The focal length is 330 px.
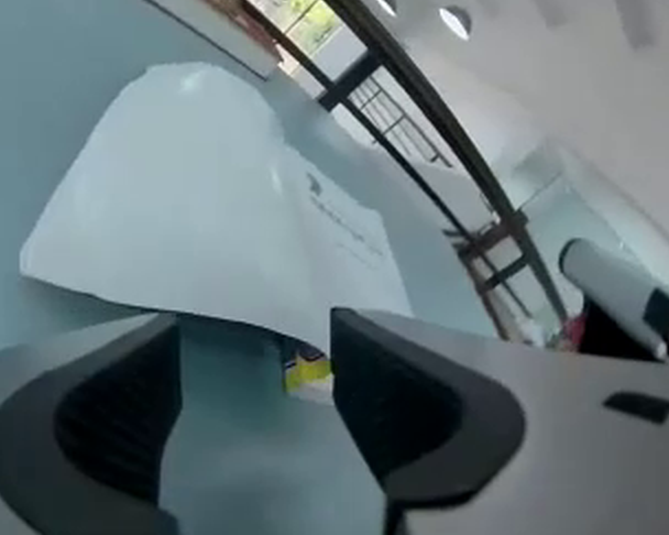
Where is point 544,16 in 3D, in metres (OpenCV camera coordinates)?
(3.236, -3.221, 3.583)

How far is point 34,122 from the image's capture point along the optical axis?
11.7 cm

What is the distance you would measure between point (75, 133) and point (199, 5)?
0.34 meters

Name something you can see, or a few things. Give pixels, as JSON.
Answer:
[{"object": "book", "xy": [201, 212]}]

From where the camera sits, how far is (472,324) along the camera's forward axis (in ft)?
2.29

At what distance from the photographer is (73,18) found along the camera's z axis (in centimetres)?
16.3

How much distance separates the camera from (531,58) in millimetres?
3914

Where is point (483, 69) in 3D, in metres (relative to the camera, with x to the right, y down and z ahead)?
(2.468, -2.876, 4.465)

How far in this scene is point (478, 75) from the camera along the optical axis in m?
4.50

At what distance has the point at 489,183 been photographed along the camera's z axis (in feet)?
4.13

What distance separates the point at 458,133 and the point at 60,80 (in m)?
1.16

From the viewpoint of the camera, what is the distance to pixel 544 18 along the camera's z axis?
142.24 inches

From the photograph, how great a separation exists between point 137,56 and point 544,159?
5701 mm

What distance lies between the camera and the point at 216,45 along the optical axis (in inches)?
15.32
